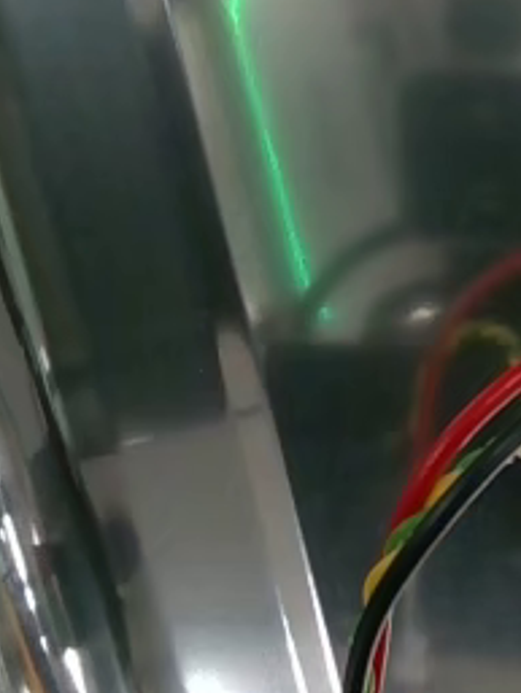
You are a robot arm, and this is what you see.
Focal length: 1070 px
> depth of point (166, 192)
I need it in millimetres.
129 millimetres
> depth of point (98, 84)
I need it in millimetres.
128 millimetres
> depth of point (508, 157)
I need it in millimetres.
120 millimetres
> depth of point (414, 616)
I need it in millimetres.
134 millimetres
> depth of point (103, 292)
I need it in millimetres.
134 millimetres
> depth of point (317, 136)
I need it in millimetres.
124 millimetres
